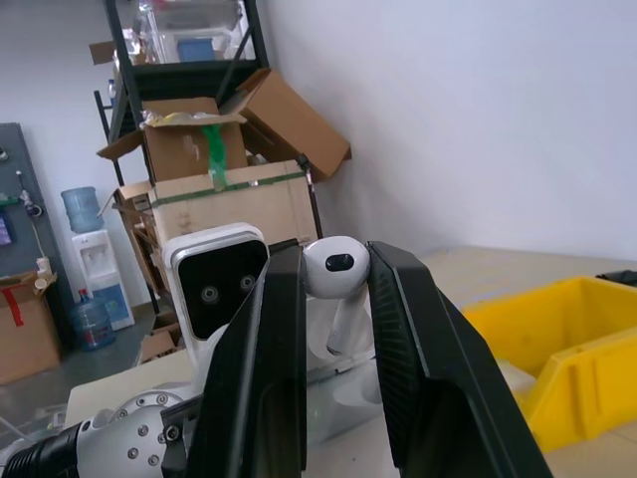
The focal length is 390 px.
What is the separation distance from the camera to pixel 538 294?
42.2 cm

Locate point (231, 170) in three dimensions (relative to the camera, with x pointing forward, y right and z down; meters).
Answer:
(1.004, -0.208, -0.174)

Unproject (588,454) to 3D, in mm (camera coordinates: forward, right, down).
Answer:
(304, 216, 169)

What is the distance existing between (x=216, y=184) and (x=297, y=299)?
964 mm

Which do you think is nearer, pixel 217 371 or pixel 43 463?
pixel 217 371

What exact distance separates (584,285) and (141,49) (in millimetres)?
1468

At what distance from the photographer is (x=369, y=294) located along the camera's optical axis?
3.72 inches

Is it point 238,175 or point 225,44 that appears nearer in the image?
point 238,175

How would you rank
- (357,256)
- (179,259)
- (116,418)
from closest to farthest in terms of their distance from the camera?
(357,256) → (179,259) → (116,418)

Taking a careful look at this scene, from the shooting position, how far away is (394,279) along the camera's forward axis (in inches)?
2.93

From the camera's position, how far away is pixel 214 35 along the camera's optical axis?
1394 millimetres

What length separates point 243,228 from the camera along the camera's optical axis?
0.177 metres

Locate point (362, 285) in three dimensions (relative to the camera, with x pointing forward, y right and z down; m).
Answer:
(0.097, 0.012, 0.012)

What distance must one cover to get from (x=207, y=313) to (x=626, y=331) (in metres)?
0.332

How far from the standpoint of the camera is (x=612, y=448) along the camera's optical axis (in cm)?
30.5

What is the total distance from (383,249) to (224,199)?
0.948 meters

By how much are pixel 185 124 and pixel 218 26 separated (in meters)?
0.661

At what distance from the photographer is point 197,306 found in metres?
0.171

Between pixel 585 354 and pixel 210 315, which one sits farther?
pixel 585 354

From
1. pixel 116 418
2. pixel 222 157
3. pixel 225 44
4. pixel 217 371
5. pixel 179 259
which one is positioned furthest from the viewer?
pixel 225 44

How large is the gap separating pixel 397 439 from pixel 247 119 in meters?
1.052

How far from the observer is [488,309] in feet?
1.336

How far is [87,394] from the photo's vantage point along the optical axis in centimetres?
62.4
